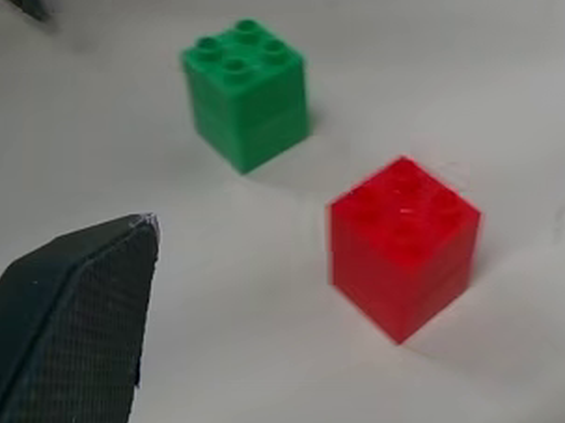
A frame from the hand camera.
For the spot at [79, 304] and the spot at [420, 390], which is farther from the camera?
The spot at [420, 390]
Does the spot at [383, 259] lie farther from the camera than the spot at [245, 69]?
No
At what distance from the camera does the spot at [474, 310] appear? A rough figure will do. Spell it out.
Two hundred fourteen millimetres
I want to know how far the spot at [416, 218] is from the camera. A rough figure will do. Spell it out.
One hundred ninety-two millimetres
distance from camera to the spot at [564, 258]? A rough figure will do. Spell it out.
Two hundred twenty-two millimetres
